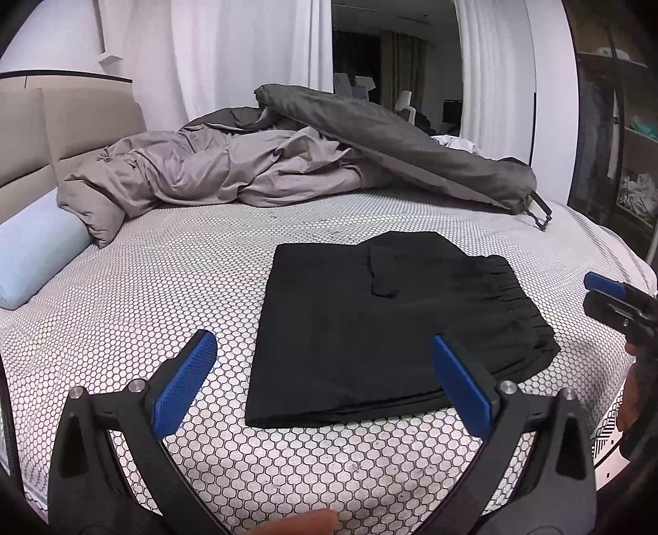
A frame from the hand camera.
Q1. Relative to the camera, is the spot at pixel 390,61 nearer than the crumpled grey duvet at 230,173? Reply YES or NO.
A1. NO

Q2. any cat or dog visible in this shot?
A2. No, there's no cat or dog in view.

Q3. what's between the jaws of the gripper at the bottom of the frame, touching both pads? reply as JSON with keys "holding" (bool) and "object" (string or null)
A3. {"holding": false, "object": null}

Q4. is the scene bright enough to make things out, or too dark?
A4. It's bright enough, and the main items are easy to make out.

